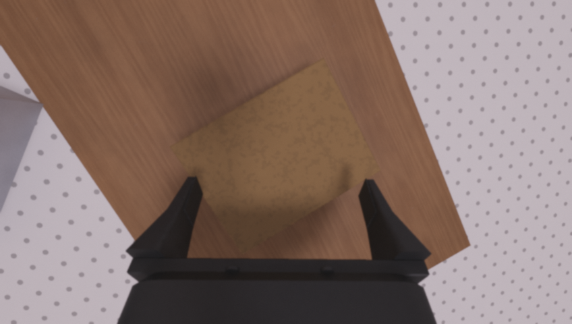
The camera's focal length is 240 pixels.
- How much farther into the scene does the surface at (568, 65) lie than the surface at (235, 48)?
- 1.3 inches
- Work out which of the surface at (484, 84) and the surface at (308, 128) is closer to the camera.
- the surface at (308, 128)
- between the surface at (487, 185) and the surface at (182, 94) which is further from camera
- the surface at (487, 185)
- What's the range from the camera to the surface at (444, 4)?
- 6.9 inches
